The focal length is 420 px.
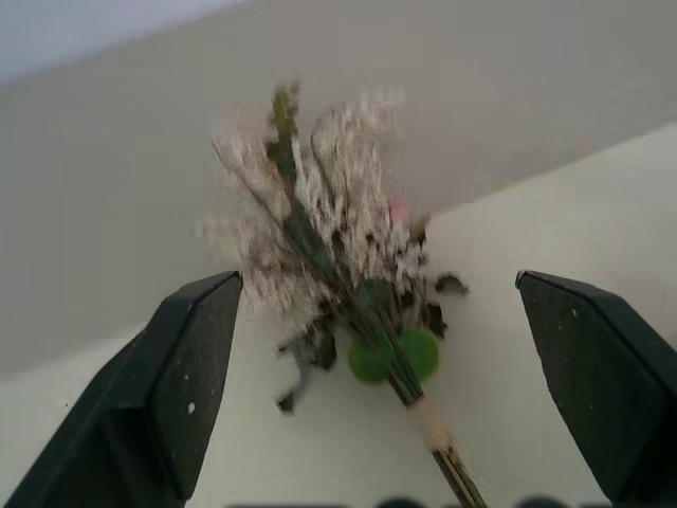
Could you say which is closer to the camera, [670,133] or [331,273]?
[331,273]

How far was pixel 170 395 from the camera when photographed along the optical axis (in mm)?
64

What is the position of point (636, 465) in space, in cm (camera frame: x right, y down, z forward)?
(4.7, 3.3, 6.5)

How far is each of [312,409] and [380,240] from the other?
4.00 inches

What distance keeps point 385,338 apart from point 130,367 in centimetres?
16.7

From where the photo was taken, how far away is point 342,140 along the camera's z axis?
0.243 metres

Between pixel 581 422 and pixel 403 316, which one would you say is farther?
pixel 403 316

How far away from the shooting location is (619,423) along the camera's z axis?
68mm

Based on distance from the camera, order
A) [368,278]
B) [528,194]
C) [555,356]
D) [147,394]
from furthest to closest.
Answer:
[528,194] → [368,278] → [555,356] → [147,394]

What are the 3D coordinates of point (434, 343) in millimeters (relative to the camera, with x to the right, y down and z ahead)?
(54, 49, 235)

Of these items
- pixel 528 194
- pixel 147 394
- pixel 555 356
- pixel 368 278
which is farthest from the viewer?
pixel 528 194

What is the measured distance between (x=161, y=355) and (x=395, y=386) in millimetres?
180

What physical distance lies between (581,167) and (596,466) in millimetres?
273

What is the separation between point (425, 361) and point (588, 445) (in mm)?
155

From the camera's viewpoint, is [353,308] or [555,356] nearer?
[555,356]

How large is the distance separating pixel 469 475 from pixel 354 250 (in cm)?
12.4

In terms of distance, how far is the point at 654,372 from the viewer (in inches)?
2.44

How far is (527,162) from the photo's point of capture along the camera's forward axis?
0.305m

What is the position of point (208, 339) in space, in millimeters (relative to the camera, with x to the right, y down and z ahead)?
(-25, 16, 81)

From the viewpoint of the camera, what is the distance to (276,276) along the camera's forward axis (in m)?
0.241

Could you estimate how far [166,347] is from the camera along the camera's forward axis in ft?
0.219

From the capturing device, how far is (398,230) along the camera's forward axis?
0.791 feet

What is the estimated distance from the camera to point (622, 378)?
0.067 meters
